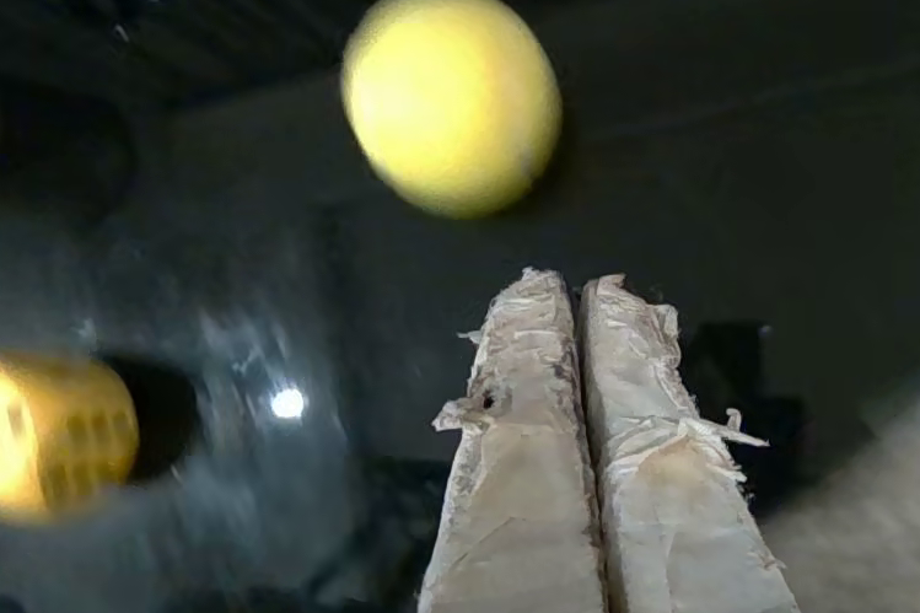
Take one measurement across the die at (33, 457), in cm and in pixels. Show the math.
Physical size ≈ 6.4 cm
Edges: (28, 523), (43, 353)
Apparent size = √((43 − 28)² + (523 − 353)²) = 171 px
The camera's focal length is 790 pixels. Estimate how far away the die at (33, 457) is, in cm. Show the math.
Distance from the camera = focal length × physical size ÷ apparent size = 790 × 6.4 ÷ 171 = 29.6 cm
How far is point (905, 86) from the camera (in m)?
0.25
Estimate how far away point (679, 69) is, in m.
0.28
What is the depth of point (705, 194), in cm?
27.1
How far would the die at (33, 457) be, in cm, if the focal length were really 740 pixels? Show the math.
Distance from the camera = focal length × physical size ÷ apparent size = 740 × 6.4 ÷ 171 = 27.7 cm
